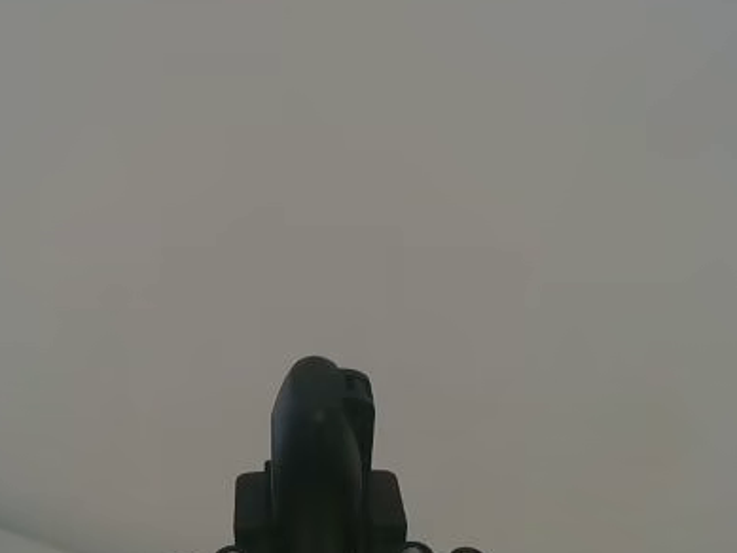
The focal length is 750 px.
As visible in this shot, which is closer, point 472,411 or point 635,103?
point 635,103

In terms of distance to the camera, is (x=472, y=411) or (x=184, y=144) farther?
(x=184, y=144)

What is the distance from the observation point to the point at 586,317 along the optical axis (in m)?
0.364

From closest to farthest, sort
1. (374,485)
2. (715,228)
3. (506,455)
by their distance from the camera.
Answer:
(374,485)
(715,228)
(506,455)

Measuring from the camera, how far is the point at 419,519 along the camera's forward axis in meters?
0.416

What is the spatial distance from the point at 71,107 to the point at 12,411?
253mm

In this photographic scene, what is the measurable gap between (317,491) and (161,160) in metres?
0.364

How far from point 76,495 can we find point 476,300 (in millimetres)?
360

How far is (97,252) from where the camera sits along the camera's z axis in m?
0.505

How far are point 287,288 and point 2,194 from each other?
0.861ft

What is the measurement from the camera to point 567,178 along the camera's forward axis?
1.185ft

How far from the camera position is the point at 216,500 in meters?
0.482

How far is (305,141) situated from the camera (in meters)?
0.421

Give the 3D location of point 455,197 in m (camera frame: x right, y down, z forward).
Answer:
(0.043, -0.039, 0.386)

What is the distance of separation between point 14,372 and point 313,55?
355 millimetres

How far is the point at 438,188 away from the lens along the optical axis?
1.277ft

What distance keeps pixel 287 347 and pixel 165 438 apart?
126mm

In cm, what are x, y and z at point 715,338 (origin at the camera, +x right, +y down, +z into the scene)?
(14.9, 2.7, 34.0)

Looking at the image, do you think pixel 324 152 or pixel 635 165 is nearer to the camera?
pixel 635 165

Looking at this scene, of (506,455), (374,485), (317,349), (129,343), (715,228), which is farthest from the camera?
(129,343)

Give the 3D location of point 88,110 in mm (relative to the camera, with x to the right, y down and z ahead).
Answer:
(-188, -112, 493)

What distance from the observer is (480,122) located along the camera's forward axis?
1.235 ft

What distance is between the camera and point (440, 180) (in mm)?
388
